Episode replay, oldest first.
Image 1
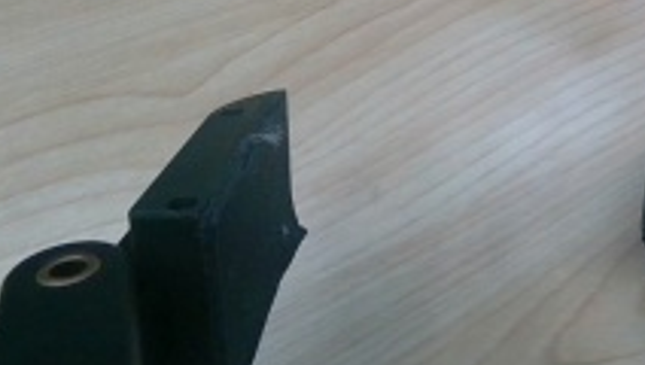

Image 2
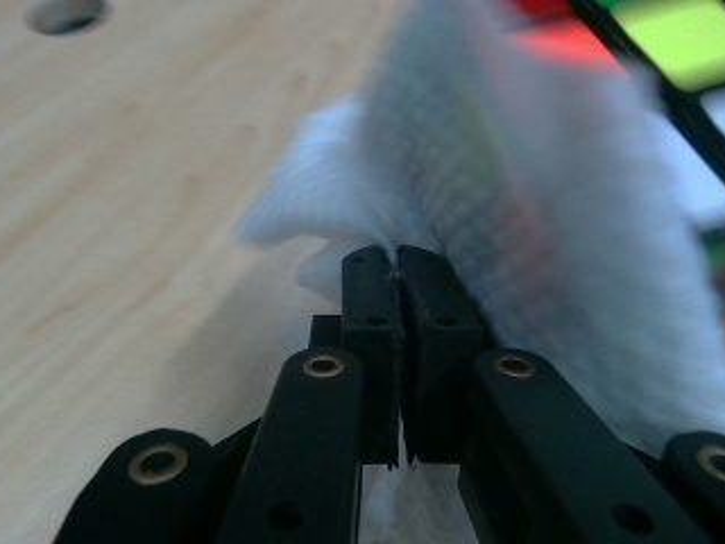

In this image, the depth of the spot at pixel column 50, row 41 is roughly 0.293 meters.
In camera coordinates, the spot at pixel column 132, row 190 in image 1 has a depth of 0.191 meters.
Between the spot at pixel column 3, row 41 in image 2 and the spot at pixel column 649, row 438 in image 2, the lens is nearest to the spot at pixel column 649, row 438 in image 2.
